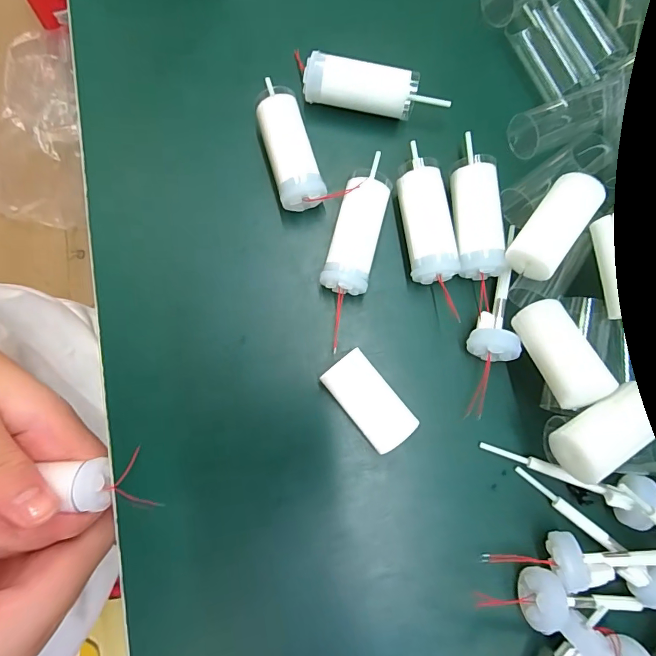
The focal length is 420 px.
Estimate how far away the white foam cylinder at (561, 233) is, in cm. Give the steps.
Opposite edges: (590, 175), (520, 275)
Real size ≈ 4.9 cm
Apparent size = √((590 - 520)² + (275 - 175)²) = 122 px
Depth = focal length × real size / apparent size = 420 × 4.9 / 122 = 16.9 cm
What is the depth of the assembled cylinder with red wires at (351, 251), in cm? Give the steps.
Opposite edges: (380, 154), (334, 327)
Real size ≈ 7.9 cm
Apparent size = √((380 - 334)² + (327 - 154)²) = 179 px
Depth = focal length × real size / apparent size = 420 × 7.9 / 179 = 18.5 cm
